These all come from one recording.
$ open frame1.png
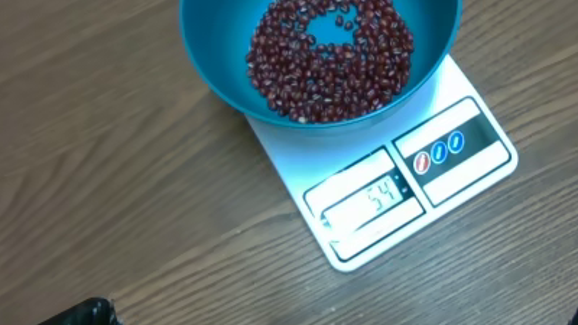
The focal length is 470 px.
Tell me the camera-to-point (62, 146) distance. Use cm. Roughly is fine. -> around 39cm
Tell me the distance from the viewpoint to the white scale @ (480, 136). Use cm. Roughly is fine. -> around 32cm
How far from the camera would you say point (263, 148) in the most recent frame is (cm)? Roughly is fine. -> around 34cm
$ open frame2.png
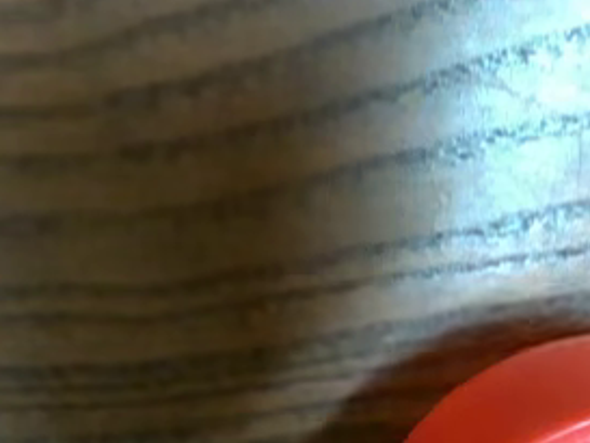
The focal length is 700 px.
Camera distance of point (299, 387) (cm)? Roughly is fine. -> around 10cm
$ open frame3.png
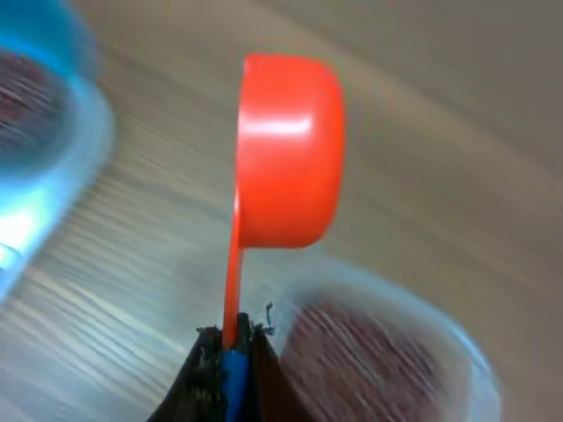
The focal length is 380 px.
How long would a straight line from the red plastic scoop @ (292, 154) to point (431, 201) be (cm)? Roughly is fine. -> around 34cm
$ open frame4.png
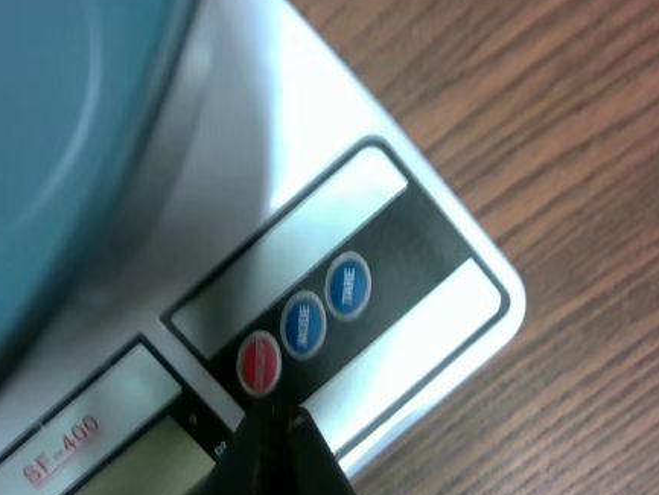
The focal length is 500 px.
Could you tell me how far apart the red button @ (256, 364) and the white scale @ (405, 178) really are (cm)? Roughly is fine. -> around 6cm
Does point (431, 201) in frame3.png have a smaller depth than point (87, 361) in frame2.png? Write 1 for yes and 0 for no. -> 0
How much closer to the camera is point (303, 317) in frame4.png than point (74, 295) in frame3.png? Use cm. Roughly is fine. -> 16cm
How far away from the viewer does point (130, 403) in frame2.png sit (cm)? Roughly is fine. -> around 10cm
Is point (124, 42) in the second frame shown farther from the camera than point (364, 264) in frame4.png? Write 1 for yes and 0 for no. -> 0
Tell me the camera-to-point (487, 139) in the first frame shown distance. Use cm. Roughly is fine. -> around 32cm
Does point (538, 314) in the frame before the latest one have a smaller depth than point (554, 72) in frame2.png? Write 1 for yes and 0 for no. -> 0
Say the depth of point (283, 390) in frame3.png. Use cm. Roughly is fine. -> around 6cm
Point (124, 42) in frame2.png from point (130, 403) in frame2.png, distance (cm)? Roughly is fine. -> around 5cm
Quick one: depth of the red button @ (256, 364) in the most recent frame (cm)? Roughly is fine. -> around 12cm
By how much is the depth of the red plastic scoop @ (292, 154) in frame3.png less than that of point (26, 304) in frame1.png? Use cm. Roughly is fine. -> 26cm
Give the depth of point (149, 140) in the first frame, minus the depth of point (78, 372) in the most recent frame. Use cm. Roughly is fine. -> 27cm
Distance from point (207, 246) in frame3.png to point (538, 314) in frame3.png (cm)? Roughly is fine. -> around 33cm
